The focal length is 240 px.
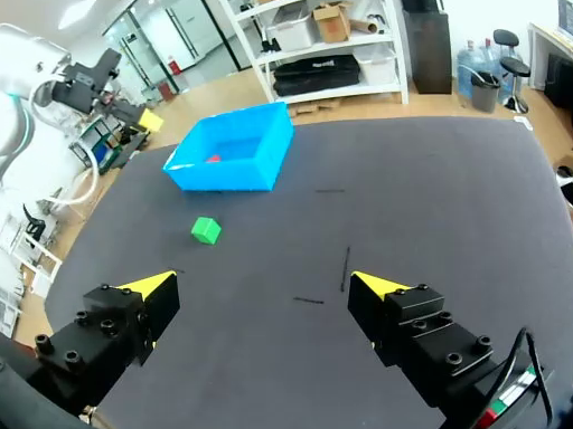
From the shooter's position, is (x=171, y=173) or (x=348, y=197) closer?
(x=348, y=197)

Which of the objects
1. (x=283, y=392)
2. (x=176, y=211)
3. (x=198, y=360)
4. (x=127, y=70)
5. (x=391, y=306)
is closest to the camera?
(x=391, y=306)

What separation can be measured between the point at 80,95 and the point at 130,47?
4693 millimetres

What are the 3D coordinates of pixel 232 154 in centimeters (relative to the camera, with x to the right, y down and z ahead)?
(-11.7, -12.9, 49.2)

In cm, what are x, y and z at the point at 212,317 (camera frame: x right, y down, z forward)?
(-9.7, 14.1, 28.5)

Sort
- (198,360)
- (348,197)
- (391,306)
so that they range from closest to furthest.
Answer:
(391,306), (198,360), (348,197)

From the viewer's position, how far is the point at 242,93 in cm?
253.3

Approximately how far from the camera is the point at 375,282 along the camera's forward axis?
0.099 m

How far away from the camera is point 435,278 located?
0.222 meters

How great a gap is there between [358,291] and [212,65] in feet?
13.840

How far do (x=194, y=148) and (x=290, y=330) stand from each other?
0.421 metres

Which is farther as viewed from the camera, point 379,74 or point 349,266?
point 379,74

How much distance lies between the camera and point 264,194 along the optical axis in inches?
15.32

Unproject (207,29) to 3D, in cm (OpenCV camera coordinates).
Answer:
(-120.6, -289.7, 272.7)

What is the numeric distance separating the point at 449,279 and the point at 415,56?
181.1 centimetres

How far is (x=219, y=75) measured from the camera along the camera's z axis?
11.088 ft

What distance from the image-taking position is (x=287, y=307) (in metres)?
0.266

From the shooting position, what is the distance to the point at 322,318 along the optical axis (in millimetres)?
245

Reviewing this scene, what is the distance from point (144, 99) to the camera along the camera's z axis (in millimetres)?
3609

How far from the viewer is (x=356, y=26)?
1.253 meters

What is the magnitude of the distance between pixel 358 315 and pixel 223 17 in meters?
3.975

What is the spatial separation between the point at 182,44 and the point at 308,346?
4.387 meters

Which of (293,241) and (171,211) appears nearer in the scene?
(293,241)
